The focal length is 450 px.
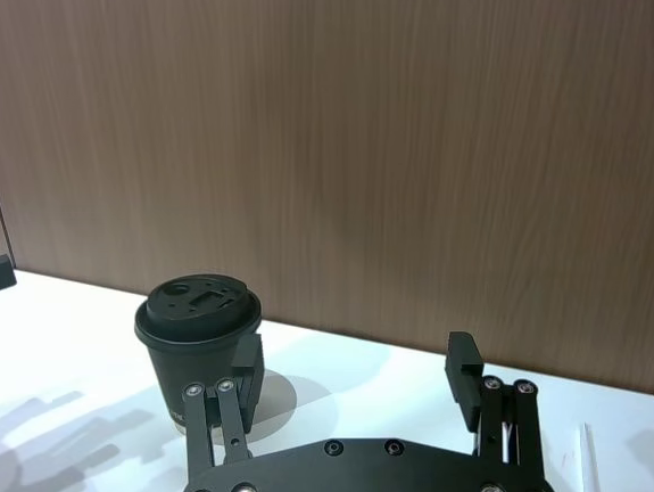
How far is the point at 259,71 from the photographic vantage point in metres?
0.40

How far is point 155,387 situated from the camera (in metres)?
0.39

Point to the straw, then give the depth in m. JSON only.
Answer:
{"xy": [586, 459], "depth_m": 0.322}

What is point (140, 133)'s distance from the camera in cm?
46.8

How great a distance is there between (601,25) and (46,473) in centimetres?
49.9

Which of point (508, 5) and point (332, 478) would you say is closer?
point (332, 478)

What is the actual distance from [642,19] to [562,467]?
0.32 m

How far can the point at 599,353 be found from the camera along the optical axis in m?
0.39

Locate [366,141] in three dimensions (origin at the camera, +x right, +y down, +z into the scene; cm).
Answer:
(3.5, -9.1, 39.2)

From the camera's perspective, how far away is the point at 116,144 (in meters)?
0.48

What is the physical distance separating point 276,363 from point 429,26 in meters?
0.32

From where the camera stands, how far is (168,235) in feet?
1.66

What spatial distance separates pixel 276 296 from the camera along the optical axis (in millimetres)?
486

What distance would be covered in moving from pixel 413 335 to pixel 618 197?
0.706 feet

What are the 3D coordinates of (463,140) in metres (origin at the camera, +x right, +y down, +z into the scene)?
(0.112, -0.086, 0.365)

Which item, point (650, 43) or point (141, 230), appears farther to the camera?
point (141, 230)

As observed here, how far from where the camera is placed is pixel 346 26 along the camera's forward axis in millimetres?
363

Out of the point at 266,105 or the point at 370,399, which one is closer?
the point at 370,399
